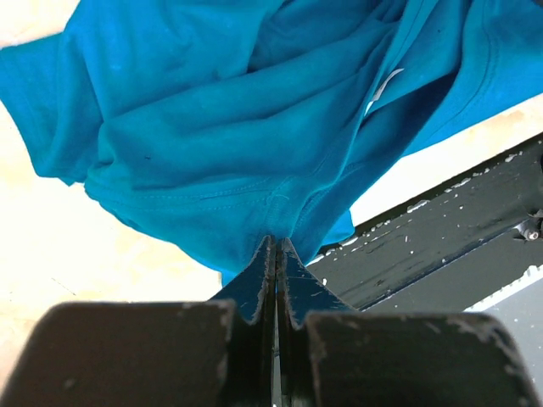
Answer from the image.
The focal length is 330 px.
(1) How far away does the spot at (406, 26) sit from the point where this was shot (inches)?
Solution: 7.6
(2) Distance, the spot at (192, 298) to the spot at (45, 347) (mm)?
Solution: 230
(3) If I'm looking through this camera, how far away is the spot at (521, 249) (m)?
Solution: 0.302
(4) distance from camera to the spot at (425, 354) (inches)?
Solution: 1.2
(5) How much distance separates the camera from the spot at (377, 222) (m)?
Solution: 0.271
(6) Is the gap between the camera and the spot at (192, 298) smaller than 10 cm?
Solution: No.
